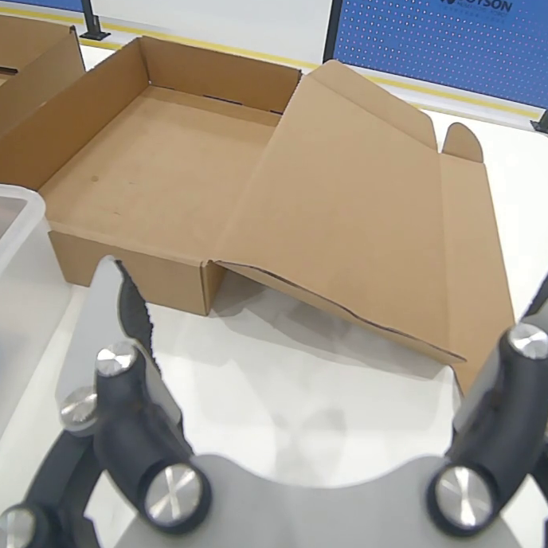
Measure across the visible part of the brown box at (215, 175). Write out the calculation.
Actual size ≈ 48.3 cm
Edge pixels: (20, 121), (500, 254)
Apparent size = √((500 - 20)² + (254 - 121)²) = 498 px
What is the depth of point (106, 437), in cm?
6.4
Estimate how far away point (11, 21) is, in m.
0.443
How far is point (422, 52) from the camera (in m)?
2.286
